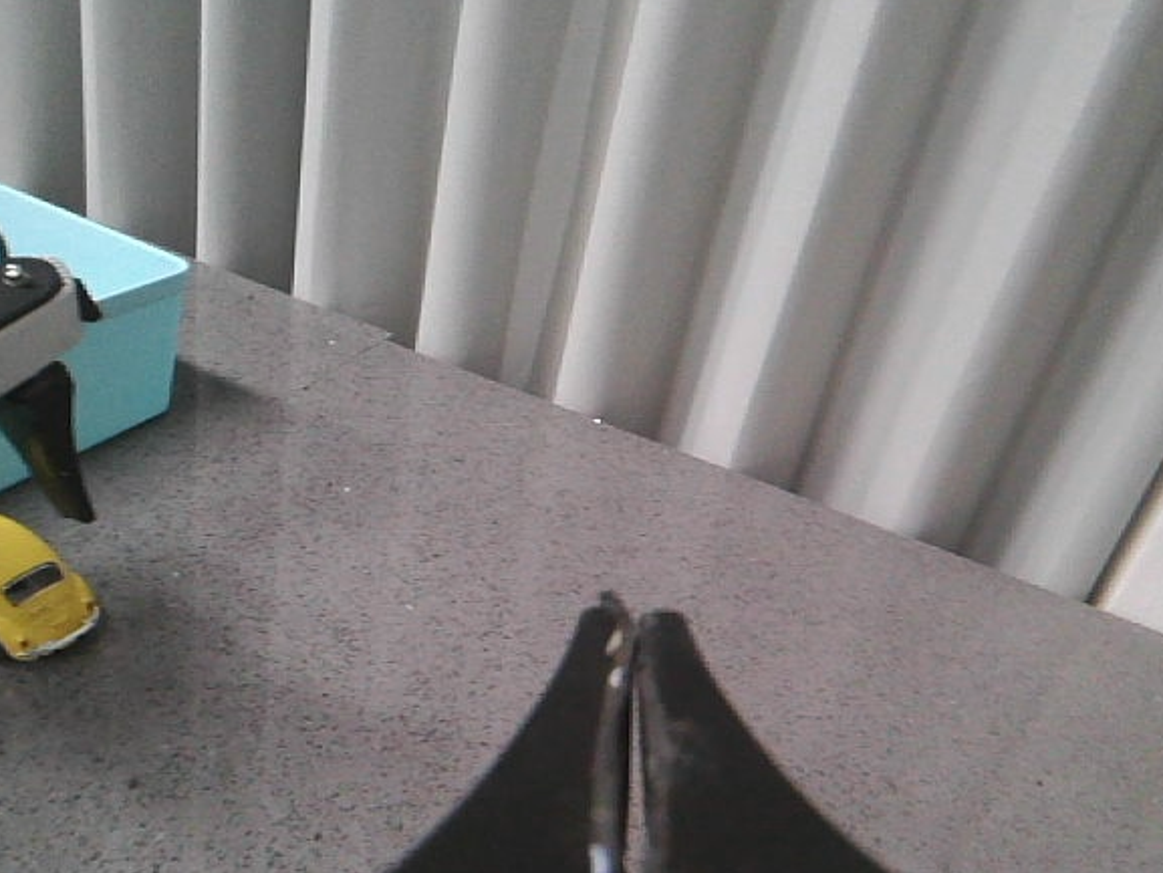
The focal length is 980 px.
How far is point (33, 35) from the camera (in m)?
0.800
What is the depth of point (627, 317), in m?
0.726
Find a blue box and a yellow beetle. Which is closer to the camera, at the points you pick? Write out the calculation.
Blue box: pixel (119, 363), depth ≈ 57.4 cm
Yellow beetle: pixel (39, 605), depth ≈ 44.6 cm
Depths: 44.6 < 57.4
Closer: yellow beetle
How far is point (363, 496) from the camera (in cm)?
60.8
